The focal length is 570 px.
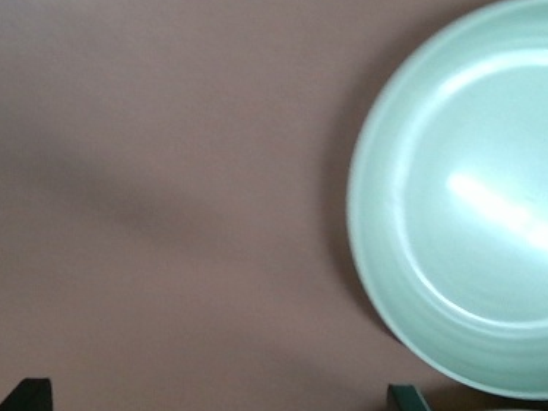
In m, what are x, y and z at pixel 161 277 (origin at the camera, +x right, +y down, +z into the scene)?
(-0.061, 0.038, 0.303)

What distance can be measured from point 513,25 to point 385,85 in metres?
0.067

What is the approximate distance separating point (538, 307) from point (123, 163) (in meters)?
0.233

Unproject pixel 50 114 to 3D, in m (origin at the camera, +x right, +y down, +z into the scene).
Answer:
(-0.116, -0.047, 0.289)

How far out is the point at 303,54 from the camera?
0.290 m

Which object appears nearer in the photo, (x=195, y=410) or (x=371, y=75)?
(x=371, y=75)

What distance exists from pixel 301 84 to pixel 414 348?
14.5 centimetres

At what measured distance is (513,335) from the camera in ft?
0.995

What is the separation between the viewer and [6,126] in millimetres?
289

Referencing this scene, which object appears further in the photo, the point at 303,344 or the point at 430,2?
the point at 303,344

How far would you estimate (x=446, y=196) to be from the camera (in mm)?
297

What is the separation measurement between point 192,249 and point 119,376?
0.271 feet

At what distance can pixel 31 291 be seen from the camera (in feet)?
0.990

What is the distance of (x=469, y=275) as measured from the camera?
0.993 feet

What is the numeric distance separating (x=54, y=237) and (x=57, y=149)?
1.84 inches

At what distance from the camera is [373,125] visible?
274 mm

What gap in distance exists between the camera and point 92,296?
30.3 centimetres

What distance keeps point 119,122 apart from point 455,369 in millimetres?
214

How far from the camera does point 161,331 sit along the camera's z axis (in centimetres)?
30.8

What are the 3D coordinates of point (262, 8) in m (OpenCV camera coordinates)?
(-0.006, -0.100, 0.286)
